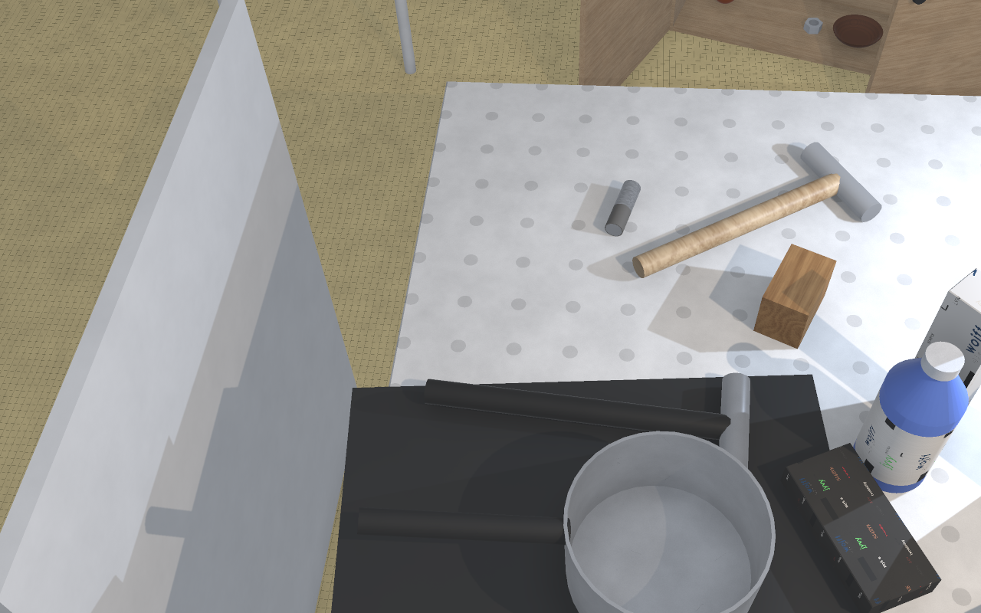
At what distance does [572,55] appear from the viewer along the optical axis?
257.0cm

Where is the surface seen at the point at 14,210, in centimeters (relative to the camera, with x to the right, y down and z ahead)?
(-109.6, -22.1, 234.5)

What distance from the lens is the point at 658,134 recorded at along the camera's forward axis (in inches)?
48.53

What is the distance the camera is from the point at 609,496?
0.942 metres

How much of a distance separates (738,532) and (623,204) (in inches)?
15.56

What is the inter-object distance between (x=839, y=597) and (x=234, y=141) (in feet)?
2.778

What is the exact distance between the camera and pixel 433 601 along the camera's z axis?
89.6 centimetres

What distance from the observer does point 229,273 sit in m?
1.251

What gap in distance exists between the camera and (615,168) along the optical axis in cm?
120.3

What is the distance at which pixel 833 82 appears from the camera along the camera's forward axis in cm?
246.0

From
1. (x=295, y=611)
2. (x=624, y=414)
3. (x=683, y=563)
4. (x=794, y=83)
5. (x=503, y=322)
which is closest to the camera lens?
(x=683, y=563)

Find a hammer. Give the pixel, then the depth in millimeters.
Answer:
[767, 212], 1118 millimeters

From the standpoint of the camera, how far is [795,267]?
1.027 m

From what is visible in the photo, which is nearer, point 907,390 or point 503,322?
point 907,390

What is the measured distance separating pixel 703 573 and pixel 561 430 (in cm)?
19.1

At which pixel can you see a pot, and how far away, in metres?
(635, 528), 0.923 metres

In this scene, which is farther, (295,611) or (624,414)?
(295,611)

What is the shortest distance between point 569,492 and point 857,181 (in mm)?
535

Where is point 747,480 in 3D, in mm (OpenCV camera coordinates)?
(216, 146, 855)
